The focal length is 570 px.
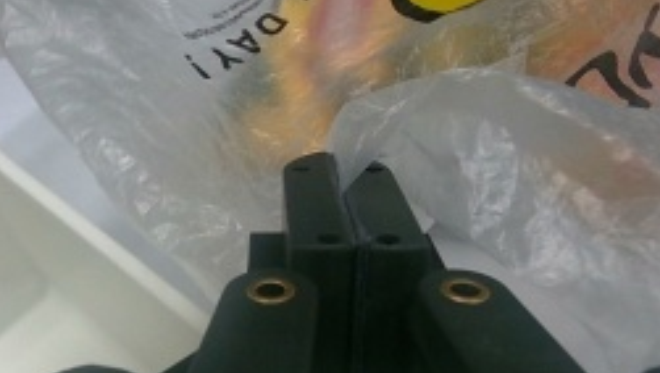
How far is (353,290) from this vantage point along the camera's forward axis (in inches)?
3.39

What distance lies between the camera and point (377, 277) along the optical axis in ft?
0.276

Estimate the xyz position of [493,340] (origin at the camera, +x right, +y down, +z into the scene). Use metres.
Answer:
(0.019, 0.018, 0.067)

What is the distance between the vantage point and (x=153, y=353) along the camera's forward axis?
177 millimetres

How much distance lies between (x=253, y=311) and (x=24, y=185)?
0.383 feet

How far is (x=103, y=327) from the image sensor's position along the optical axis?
8.10 inches

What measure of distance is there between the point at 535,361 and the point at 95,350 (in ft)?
0.612

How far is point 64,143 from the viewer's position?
0.282m

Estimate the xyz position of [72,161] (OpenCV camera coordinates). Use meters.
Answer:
(-0.127, -0.012, 0.274)

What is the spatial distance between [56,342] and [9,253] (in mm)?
39

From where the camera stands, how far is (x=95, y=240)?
0.144 meters

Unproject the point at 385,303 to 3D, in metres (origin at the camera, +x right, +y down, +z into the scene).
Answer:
(0.008, 0.017, 0.085)

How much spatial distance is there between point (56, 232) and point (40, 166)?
12.7cm

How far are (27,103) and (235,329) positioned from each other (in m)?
0.283

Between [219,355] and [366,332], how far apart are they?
28mm

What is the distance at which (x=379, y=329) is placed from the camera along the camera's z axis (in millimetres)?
85

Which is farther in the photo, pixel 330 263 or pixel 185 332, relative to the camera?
pixel 185 332

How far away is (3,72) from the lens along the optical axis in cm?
31.7

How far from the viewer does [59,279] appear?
20.7 centimetres
